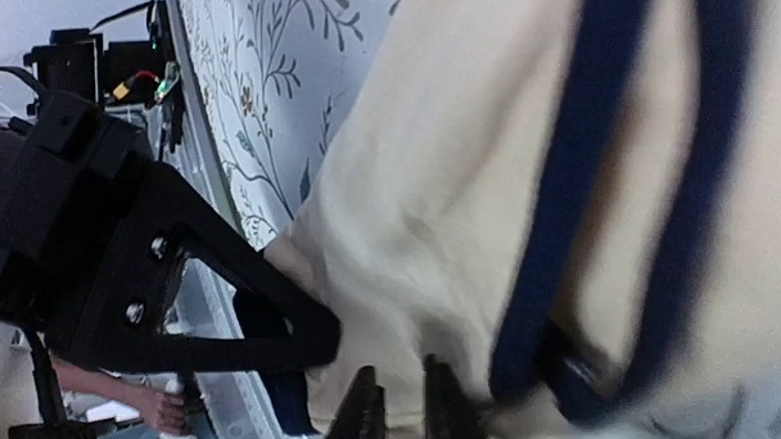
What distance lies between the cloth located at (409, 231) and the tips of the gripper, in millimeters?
Looks like 36 mm.

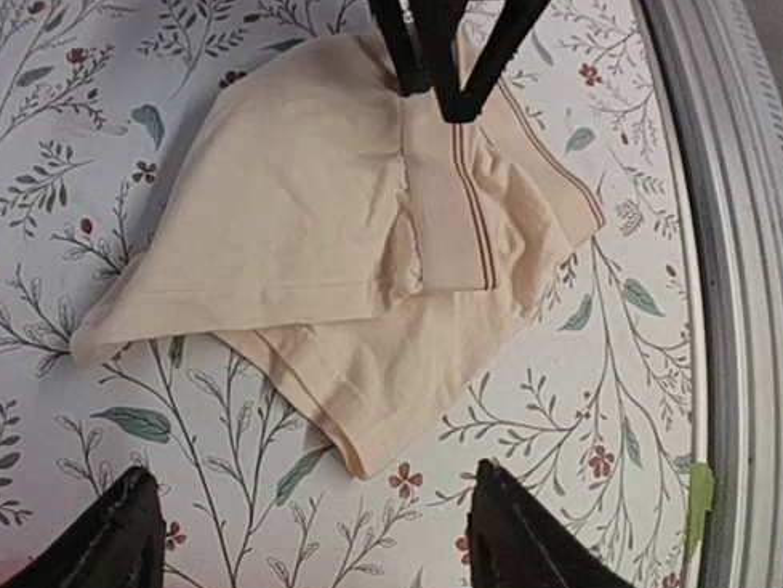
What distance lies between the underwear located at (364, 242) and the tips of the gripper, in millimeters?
Looks like 157 mm.

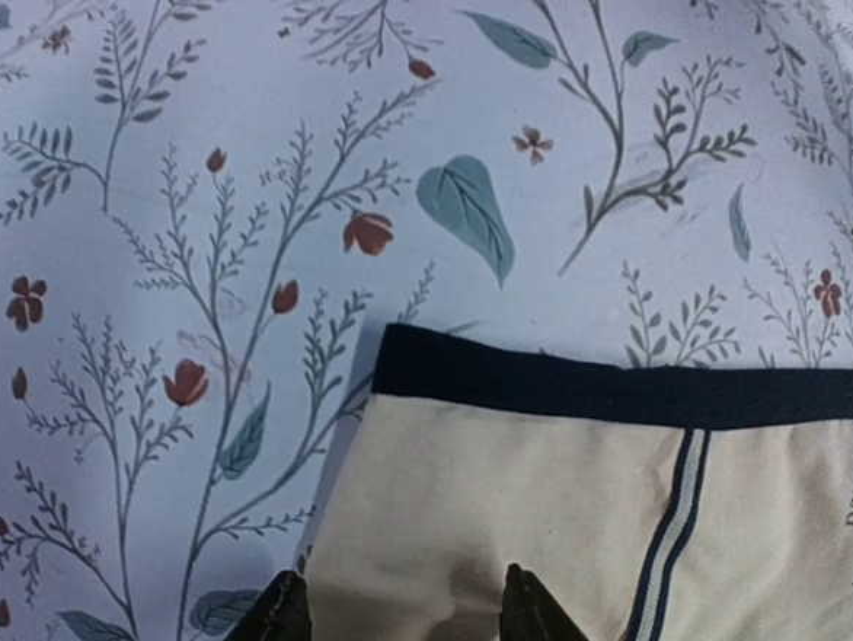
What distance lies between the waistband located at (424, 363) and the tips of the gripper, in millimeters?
Looks like 50 mm.

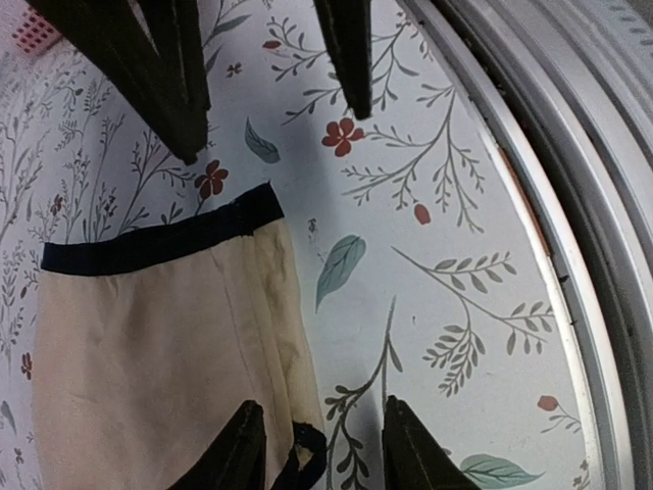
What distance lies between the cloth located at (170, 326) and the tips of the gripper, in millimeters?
Looks like 76 mm.

